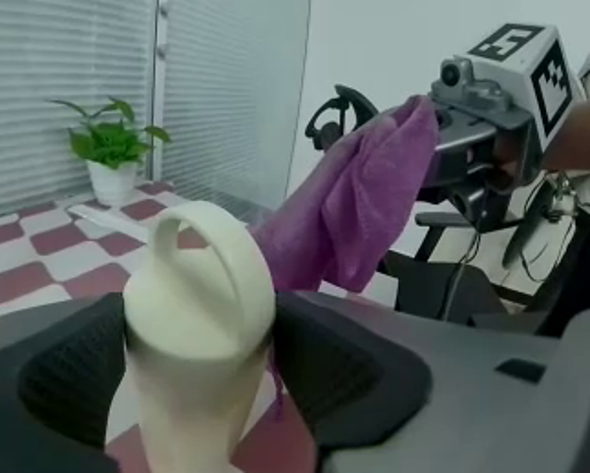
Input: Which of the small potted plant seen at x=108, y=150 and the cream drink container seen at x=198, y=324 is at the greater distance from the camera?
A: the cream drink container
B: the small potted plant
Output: B
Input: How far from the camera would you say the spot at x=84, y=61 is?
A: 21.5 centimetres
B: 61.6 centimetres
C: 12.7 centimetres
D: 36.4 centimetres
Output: D
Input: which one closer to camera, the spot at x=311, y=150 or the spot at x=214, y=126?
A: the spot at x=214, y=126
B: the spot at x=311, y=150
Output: A
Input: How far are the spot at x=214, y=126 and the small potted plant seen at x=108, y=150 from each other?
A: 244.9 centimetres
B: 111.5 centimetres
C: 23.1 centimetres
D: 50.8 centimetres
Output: D
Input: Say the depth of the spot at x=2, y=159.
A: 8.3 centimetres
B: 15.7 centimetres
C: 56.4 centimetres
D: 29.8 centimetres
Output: D
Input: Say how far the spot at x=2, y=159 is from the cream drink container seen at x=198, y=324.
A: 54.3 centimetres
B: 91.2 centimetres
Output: A
